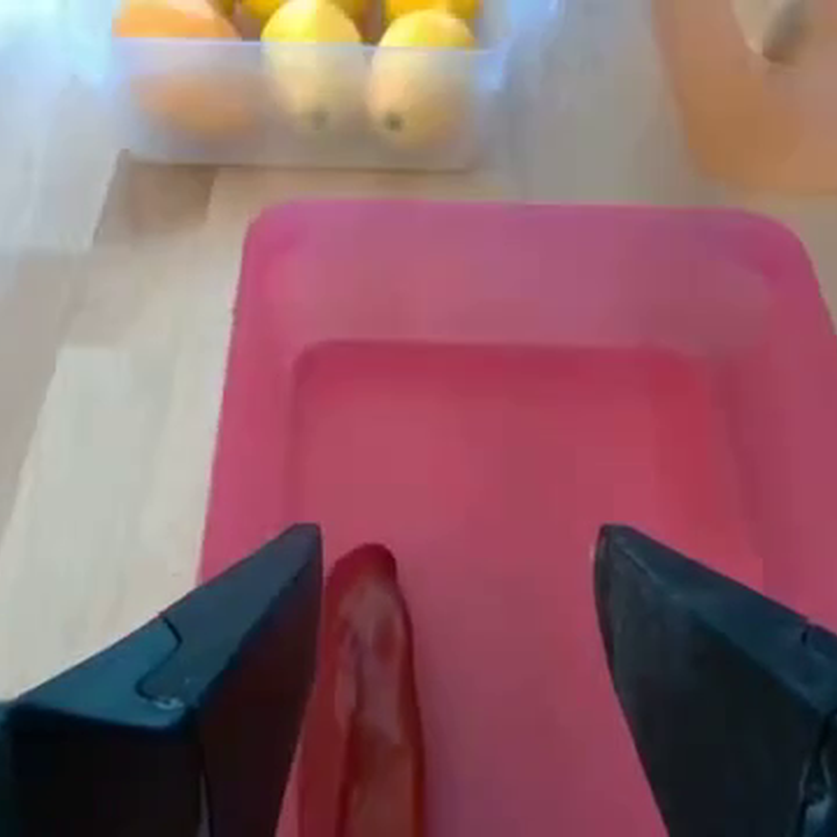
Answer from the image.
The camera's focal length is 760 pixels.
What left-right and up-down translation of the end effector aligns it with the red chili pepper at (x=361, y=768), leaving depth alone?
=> left 0.020 metres, down 0.098 metres
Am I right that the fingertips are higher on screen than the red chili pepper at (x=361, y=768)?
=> yes
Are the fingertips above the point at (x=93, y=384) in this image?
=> no
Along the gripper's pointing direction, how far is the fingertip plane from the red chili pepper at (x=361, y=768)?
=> 0.059 metres
